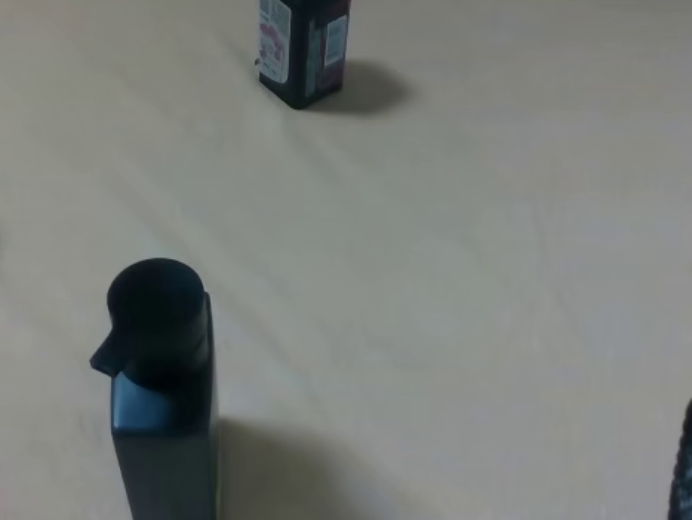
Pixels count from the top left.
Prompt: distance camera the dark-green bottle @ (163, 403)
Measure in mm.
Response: 311

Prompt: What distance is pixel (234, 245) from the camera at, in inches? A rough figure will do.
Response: 19

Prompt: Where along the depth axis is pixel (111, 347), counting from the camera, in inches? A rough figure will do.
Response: 11

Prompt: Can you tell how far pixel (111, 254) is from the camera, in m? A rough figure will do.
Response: 0.48

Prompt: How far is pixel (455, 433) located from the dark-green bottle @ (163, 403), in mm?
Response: 168

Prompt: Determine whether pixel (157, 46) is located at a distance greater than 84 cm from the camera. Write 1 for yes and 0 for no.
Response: 0

